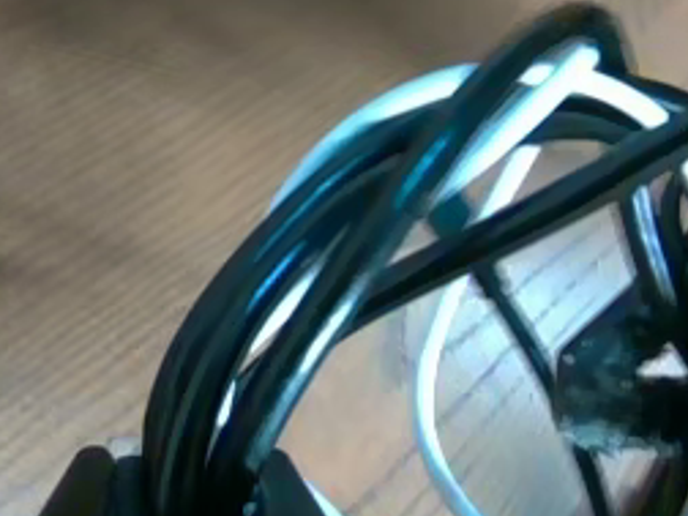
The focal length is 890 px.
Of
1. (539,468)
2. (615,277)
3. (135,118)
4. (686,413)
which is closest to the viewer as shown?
(686,413)

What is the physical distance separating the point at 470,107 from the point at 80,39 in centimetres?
21.0

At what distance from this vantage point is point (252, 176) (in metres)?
0.331

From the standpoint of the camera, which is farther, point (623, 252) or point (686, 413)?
point (623, 252)

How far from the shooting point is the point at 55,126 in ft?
0.883

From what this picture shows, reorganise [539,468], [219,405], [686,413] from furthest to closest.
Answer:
[539,468]
[686,413]
[219,405]

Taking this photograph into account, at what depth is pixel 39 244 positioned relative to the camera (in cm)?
26.1

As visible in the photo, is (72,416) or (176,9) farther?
(176,9)

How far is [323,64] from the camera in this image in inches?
14.49

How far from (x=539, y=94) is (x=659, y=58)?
55.7cm

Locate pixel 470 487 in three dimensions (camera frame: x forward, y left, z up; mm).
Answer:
(416, -53, -100)

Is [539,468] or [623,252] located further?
[623,252]

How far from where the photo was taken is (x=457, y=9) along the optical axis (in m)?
0.446

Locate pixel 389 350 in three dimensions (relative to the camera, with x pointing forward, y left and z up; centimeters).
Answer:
(38.3, -1.7, -3.8)

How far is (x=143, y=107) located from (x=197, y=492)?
0.228 meters

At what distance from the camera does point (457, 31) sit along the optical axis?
44.4 centimetres

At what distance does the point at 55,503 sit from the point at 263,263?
3.3cm

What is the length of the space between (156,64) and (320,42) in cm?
8.9

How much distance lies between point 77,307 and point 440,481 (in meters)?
0.183

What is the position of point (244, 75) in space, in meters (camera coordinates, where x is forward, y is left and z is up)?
(0.333, 0.038, 0.070)

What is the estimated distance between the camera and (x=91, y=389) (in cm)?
27.2

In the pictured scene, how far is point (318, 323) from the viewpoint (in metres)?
0.093

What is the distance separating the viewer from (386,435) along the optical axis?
14.83 inches
